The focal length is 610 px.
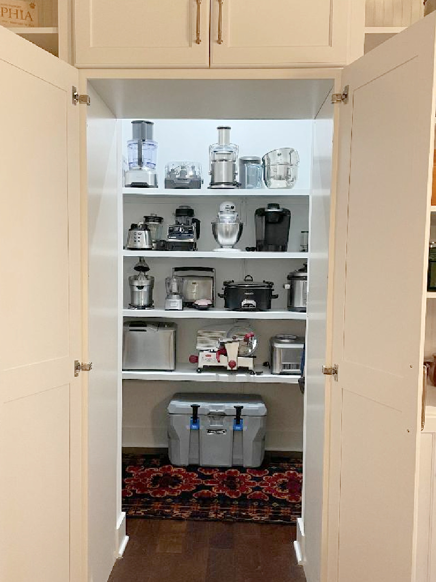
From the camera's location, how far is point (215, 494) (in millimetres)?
3750

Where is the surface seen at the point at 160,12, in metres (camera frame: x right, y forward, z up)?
(-0.20, 2.11, 0.95)

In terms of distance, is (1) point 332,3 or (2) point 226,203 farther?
(2) point 226,203

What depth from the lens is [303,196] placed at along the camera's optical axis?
13.8ft

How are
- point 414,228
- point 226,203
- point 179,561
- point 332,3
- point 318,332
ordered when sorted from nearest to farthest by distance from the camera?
point 414,228, point 332,3, point 318,332, point 179,561, point 226,203

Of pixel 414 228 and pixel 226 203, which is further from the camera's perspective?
pixel 226 203

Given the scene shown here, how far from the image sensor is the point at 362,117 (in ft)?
6.70

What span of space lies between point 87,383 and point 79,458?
0.28 meters

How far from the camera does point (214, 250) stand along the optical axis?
423 cm

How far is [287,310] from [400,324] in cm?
250

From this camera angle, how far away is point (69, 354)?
85.0 inches

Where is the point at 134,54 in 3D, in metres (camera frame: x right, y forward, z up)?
(-0.29, 2.13, 0.81)

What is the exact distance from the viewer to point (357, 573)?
6.66 ft

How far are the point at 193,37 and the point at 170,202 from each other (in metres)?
2.41

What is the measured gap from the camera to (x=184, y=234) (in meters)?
4.23

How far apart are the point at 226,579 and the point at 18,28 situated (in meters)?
2.45

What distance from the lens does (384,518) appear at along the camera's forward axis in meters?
1.89

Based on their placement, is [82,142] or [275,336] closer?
[82,142]

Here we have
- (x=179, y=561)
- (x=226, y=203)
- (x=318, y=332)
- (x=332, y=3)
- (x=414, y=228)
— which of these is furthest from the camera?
(x=226, y=203)

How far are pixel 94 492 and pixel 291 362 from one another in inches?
82.7

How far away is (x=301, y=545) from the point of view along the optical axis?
2934 millimetres

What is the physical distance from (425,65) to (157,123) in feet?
9.90

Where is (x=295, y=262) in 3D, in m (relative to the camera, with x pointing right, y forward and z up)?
(0.57, 4.50, 0.21)
